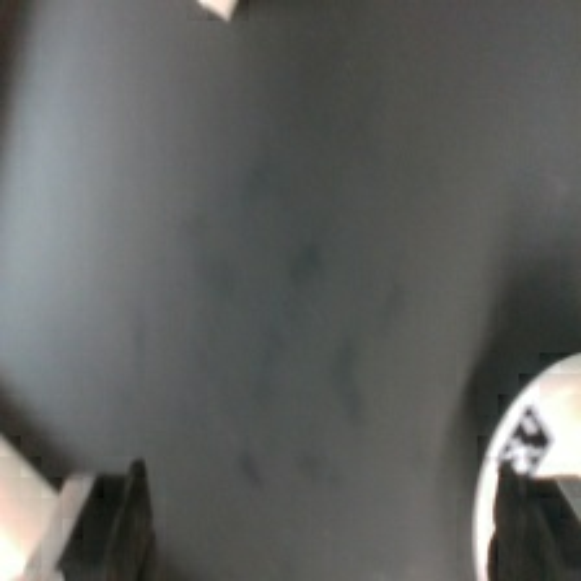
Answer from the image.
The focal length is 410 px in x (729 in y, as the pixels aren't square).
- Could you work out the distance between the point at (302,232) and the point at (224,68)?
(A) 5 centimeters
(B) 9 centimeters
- (A) 5 centimeters
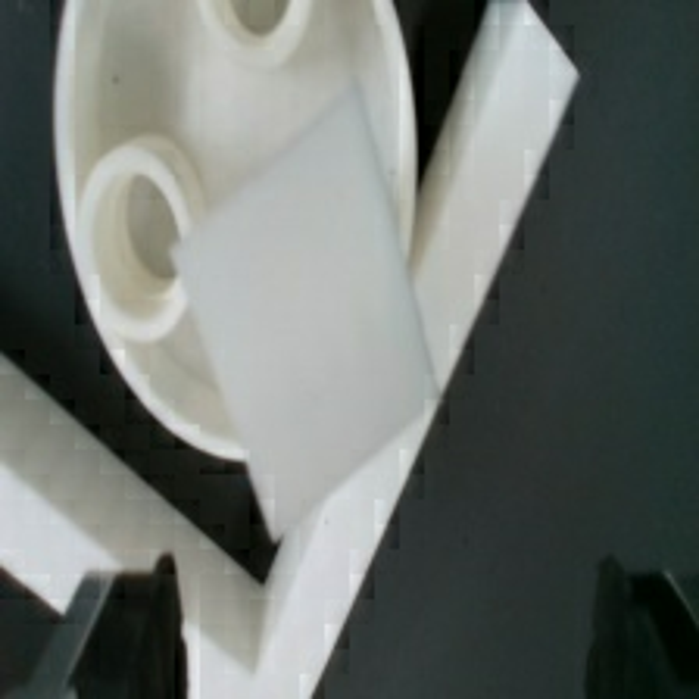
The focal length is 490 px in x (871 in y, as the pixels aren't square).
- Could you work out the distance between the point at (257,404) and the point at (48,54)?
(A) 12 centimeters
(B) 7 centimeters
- (A) 12 centimeters
